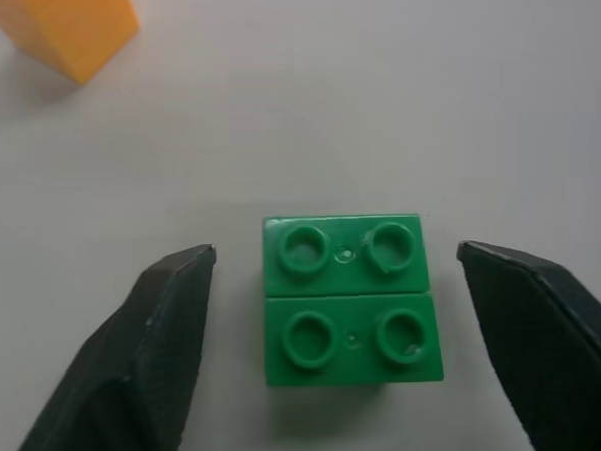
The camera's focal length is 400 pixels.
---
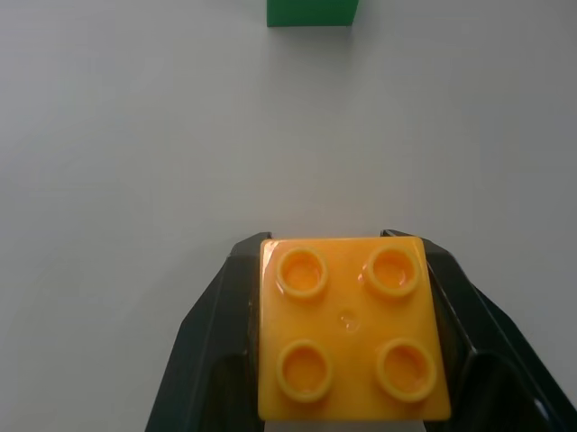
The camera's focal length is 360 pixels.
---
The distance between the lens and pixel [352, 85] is 12 cm.
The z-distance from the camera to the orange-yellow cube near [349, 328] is 7 cm.
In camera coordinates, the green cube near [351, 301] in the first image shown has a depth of 9 cm.
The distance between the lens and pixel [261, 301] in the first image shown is 10 cm.
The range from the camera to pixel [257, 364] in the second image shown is 6 cm.
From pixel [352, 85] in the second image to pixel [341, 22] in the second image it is 3 cm.
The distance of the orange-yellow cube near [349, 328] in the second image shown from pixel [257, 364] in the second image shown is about 2 cm.
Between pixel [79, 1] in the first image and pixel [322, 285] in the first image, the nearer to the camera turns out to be pixel [322, 285] in the first image.
